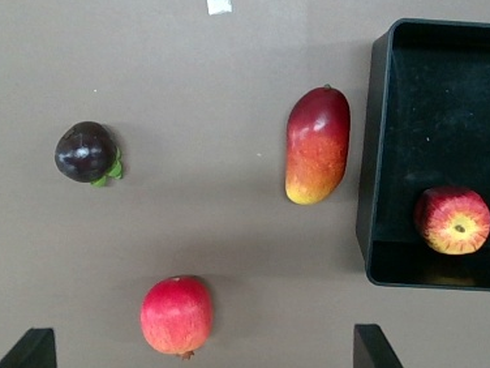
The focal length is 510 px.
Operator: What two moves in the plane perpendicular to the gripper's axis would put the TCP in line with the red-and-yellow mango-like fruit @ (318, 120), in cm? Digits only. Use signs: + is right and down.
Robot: (+8.6, -5.8)
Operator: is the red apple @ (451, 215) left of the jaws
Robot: no
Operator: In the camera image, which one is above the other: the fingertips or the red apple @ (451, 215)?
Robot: the red apple @ (451, 215)
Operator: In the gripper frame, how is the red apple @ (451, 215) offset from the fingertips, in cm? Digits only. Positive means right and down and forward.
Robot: (+21.6, +3.4, +32.6)
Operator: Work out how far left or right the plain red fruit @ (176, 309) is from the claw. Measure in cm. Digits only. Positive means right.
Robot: -5.5
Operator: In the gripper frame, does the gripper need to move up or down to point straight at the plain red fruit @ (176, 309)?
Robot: down
